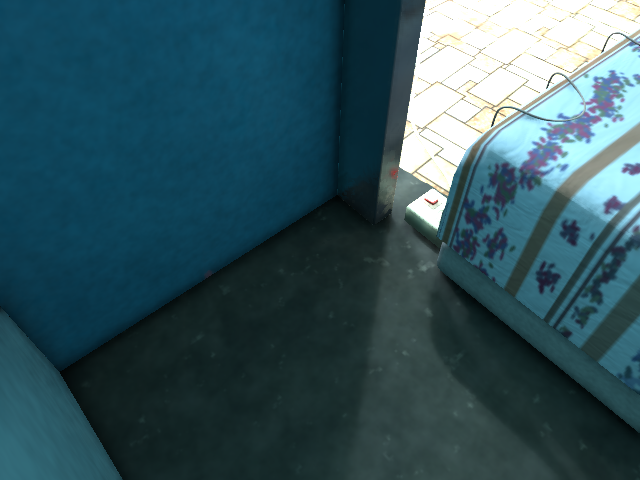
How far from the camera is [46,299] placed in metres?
0.680

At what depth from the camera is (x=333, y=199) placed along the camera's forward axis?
3.280 feet

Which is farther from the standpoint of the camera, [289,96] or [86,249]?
[289,96]

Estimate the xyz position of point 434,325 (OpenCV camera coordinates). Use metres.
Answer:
(0.180, 0.135, 0.832)

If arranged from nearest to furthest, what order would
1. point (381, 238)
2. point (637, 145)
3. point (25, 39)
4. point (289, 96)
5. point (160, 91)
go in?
point (25, 39) → point (160, 91) → point (637, 145) → point (289, 96) → point (381, 238)

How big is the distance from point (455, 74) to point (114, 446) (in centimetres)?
104.5

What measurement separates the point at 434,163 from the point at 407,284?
0.990 feet

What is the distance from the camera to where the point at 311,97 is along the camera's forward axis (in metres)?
0.785

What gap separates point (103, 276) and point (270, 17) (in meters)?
0.406

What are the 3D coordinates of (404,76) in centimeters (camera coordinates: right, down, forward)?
(11.7, -22.6, 73.2)

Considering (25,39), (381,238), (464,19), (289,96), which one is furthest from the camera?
(464,19)

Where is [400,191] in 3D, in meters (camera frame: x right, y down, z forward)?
(0.154, -0.093, 1.013)

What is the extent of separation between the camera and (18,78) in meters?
0.492

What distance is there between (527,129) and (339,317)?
1.279 feet

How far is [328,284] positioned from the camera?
88.0 centimetres

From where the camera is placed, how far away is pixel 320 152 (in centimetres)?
88.6

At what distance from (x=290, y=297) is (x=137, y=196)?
0.303 metres

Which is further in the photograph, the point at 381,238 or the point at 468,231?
the point at 381,238

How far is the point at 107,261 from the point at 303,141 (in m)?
0.343

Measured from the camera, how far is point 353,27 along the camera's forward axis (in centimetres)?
72.2

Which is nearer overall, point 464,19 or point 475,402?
point 475,402

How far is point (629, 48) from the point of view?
0.790 metres

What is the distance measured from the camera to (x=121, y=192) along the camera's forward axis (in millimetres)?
655
